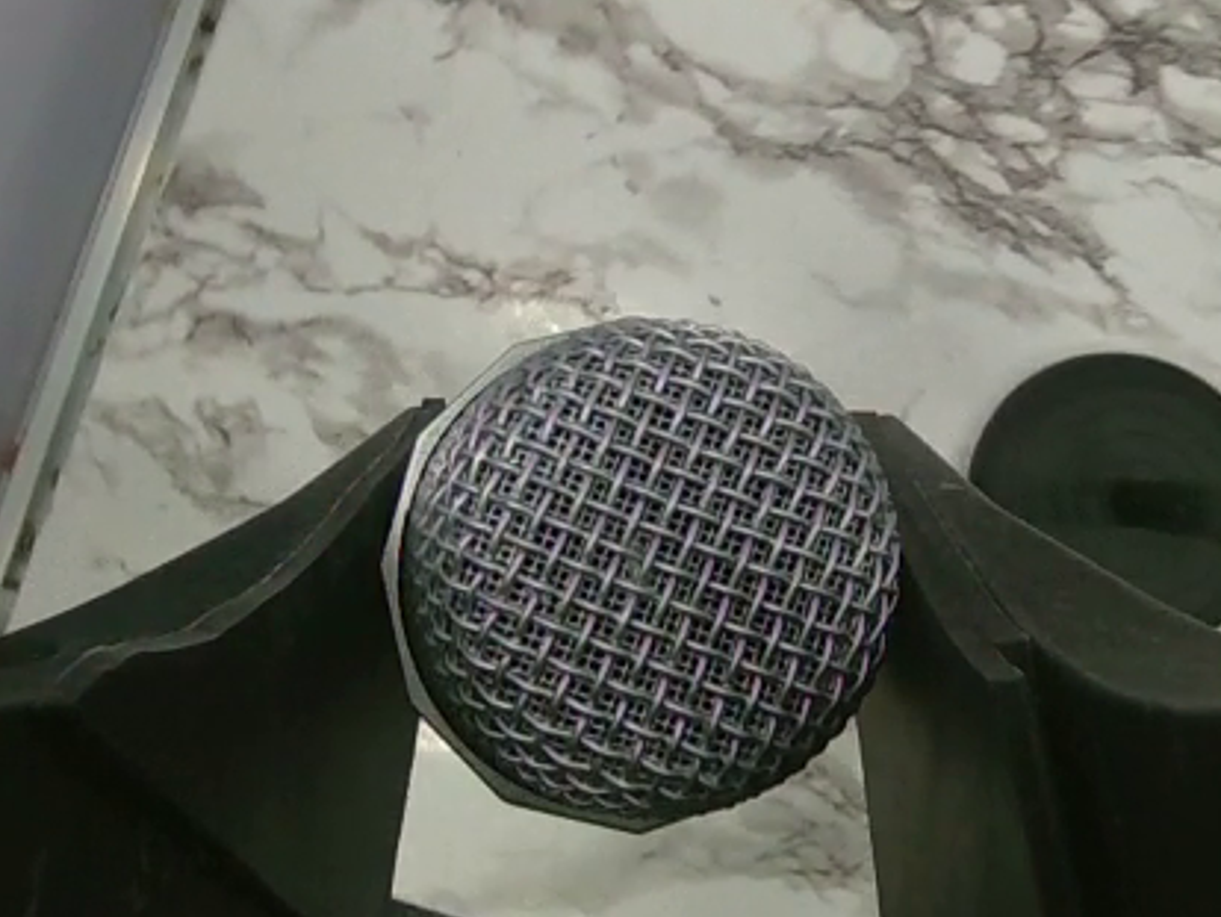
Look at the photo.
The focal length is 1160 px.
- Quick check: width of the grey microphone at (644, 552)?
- Roughly 5.0 centimeters.
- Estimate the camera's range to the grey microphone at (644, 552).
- Roughly 10.8 centimeters.
